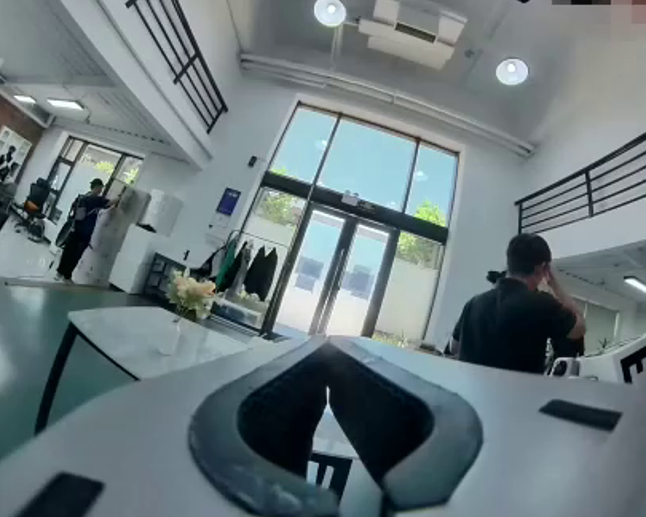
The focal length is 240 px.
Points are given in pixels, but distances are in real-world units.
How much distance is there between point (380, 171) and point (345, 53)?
8.972 feet

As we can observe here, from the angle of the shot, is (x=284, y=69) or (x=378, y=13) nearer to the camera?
(x=378, y=13)

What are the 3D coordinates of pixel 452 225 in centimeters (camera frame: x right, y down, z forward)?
(238.4, -55.6, 407.8)

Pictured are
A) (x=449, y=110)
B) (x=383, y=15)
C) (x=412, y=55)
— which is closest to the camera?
(x=383, y=15)

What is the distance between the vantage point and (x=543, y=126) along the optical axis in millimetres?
3363

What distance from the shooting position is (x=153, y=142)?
155.89 inches

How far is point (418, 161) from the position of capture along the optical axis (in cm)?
443.2

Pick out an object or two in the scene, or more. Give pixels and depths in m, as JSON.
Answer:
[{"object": "flowers", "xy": [192, 289], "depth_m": 0.840}]

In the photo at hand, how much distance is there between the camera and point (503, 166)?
13.586 feet

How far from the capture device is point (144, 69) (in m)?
1.876

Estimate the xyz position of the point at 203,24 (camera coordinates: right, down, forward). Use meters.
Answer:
(-1.956, -3.604, 2.498)

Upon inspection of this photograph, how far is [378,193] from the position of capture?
14.219 feet

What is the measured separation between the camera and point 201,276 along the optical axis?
3.652 metres

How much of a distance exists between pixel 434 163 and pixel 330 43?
3425mm

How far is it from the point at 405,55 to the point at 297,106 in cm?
244.2

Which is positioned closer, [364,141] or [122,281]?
[122,281]

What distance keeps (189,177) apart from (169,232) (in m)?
1.057

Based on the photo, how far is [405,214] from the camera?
167.56 inches
